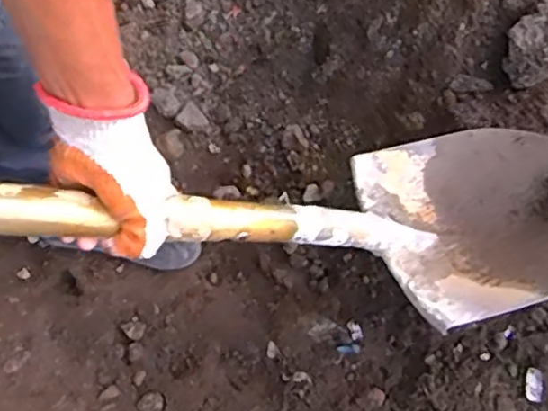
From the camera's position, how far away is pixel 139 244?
0.484 metres

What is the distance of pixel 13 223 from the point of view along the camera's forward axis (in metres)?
0.452

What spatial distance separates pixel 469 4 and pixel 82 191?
0.617m

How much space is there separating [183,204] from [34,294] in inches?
20.21

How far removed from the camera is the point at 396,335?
0.886m

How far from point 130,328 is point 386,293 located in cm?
35.5

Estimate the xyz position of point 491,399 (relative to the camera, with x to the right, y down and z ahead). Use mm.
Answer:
(266, 237, 843)

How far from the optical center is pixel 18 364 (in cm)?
87.8

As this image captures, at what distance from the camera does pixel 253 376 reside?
35.19 inches

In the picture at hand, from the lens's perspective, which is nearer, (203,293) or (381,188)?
(381,188)

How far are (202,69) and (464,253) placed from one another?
23.43 inches

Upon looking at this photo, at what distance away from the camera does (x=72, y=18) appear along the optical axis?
362mm

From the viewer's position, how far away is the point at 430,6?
0.888m

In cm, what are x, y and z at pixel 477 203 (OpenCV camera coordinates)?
(22.8, -0.4, 75.3)

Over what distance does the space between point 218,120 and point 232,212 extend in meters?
0.558

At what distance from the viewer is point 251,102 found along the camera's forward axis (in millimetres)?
1079

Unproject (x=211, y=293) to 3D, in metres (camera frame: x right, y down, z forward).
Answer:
(-0.094, 0.126, 0.957)

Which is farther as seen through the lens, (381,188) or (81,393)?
(81,393)

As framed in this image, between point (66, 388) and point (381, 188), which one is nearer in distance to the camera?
point (381, 188)

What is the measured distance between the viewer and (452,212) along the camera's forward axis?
2.458 ft

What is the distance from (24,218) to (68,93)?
103 millimetres
